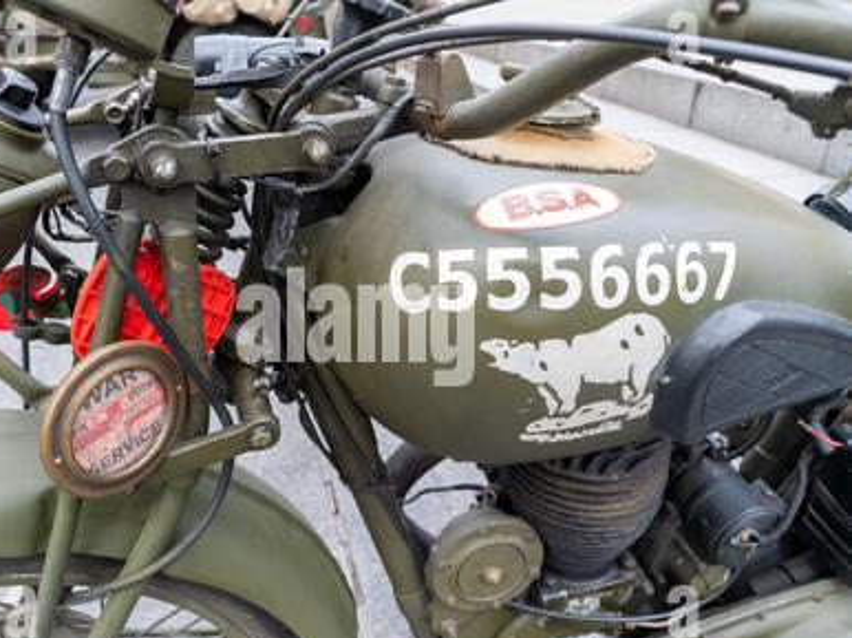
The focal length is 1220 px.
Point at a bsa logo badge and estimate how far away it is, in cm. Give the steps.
Location: (546, 206)
Edge pixels: (477, 215), (619, 199)
Size in the image = √((619 − 477)² + (215 − 199)²) = 143 px
Actual size ≈ 10.0 cm
Depth = focal length × actual size / size in the image = 1220 × 10.0 / 143 = 85.3 cm
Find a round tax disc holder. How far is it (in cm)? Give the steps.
Location: (113, 420)
Edge pixels: (60, 486), (166, 352)
Size in the image = √((166 − 60)² + (486 − 352)²) = 171 px
Actual size ≈ 11.6 cm
Depth = focal length × actual size / size in the image = 1220 × 11.6 / 171 = 82.8 cm
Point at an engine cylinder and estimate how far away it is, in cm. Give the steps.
Location: (590, 504)
Edge pixels: (533, 524), (667, 477)
Size in the image = √((667 − 533)² + (524 − 477)²) = 142 px
Actual size ≈ 11.7 cm
Depth = focal length × actual size / size in the image = 1220 × 11.7 / 142 = 100.5 cm
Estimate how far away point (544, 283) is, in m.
0.845
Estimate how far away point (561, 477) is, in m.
0.977
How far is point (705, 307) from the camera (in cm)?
87.5
